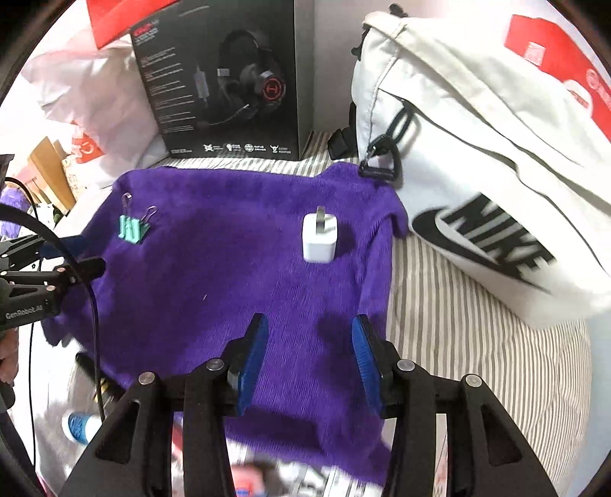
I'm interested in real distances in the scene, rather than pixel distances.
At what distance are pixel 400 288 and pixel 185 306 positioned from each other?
18.0 centimetres

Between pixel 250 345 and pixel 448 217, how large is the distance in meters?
0.158

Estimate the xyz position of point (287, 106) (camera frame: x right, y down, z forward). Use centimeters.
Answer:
(-2.5, -16.5, 21.2)

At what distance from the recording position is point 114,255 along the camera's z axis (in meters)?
0.199

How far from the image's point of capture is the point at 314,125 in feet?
1.031

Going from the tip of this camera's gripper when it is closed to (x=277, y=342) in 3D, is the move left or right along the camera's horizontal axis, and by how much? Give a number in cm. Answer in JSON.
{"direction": "left", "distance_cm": 2.5}

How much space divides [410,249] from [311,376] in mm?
142

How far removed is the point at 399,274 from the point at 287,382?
0.414 feet

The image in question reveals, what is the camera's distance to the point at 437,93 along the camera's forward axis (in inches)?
4.54

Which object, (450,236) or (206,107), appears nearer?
(450,236)

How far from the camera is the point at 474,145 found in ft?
0.383

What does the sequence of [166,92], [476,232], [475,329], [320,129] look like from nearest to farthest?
1. [476,232]
2. [475,329]
3. [166,92]
4. [320,129]

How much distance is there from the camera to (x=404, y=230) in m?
0.197

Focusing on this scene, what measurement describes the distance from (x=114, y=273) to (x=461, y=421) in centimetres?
29.5

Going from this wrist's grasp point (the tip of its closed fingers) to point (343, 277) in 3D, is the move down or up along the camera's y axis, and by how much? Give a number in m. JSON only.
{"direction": "up", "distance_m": 0.023}

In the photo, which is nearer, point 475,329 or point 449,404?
point 449,404

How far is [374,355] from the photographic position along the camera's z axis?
0.082 metres

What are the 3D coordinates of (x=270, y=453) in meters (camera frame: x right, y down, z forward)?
(-0.027, 0.127, 0.114)

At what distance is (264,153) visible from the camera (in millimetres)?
272

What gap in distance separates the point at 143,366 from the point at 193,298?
3.06 inches

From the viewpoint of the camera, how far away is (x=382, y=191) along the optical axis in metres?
0.180

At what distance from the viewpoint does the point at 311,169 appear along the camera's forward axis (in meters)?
0.269

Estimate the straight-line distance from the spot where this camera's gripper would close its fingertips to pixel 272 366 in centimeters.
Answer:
5.1

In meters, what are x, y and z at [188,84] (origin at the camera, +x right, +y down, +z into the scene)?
(-0.143, -0.206, 0.188)

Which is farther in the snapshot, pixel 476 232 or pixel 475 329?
pixel 475 329

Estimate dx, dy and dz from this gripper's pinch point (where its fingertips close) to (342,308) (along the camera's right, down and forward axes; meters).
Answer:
(0.022, -0.001, 0.043)

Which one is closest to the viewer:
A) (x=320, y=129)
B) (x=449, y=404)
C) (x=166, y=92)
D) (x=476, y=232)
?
(x=449, y=404)
